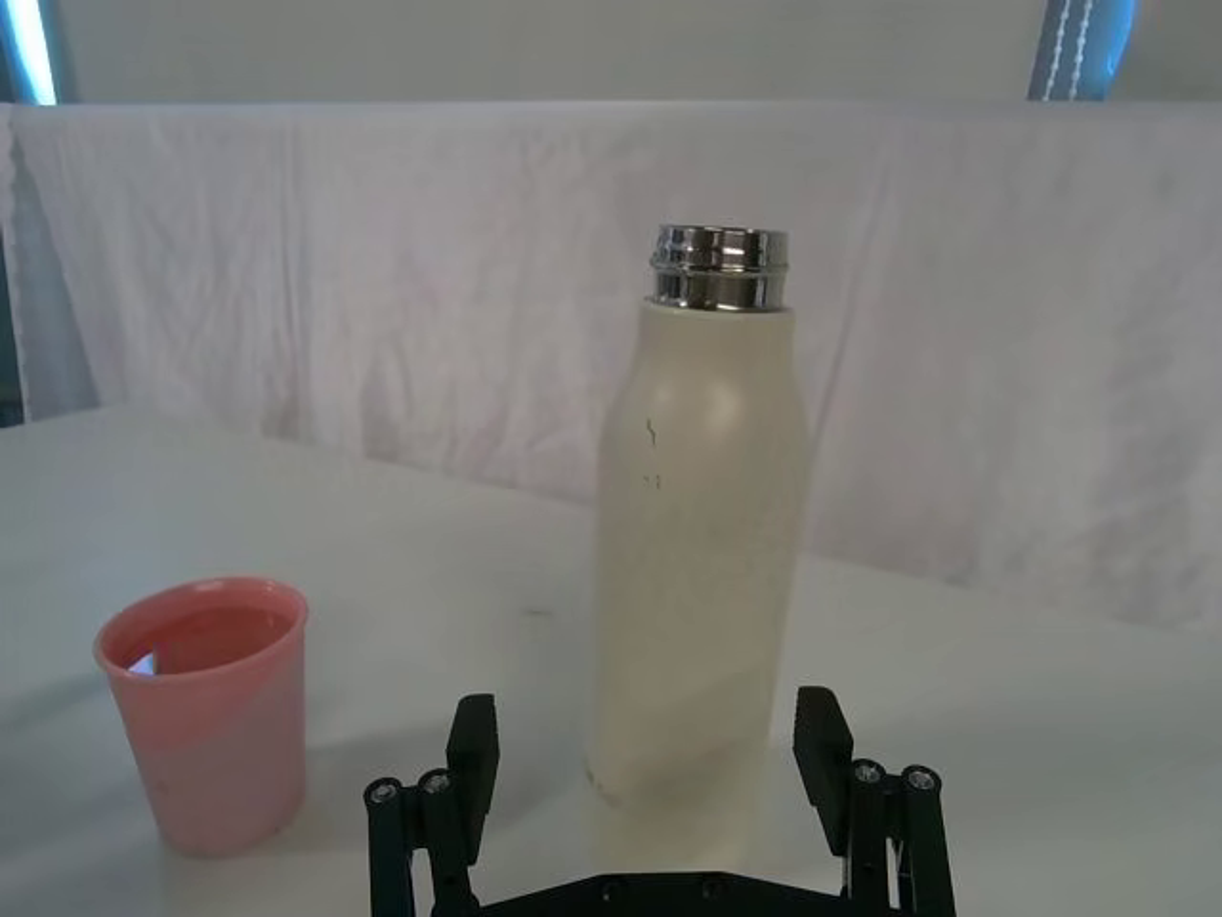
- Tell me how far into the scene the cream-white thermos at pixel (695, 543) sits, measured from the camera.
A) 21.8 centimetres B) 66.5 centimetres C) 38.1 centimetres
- A
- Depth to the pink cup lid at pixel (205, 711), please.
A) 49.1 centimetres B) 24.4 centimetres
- B
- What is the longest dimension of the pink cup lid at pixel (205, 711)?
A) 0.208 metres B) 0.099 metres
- B
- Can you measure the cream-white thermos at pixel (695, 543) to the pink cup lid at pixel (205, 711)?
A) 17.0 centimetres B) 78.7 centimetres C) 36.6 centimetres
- A
